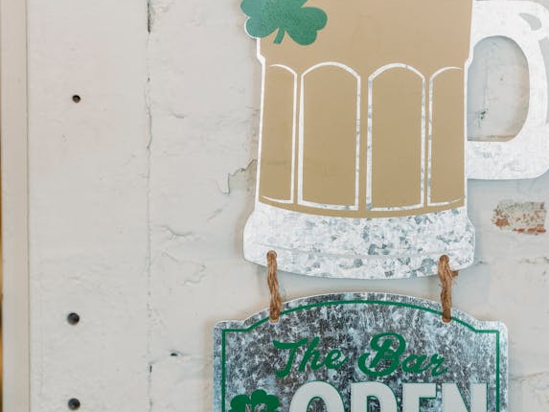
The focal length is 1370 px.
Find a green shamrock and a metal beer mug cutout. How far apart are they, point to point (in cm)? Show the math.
Green shamrock: pixel (285, 9), depth ≈ 85.5 cm
Metal beer mug cutout: pixel (381, 93), depth ≈ 85.7 cm
Offset in the image plane ≈ 8.0 cm
Depth offset = 85.7 - 85.5 = 0.2 cm
Distance = sqrt(offset in the image plane^2 + depth offset^2) = sqrt(8.0^2 + 0.2^2) = 8.0 cm
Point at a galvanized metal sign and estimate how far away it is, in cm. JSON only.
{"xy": [361, 387], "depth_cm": 85.7}
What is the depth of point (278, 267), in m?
0.857
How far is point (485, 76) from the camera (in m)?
0.867
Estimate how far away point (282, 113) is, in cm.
85.5
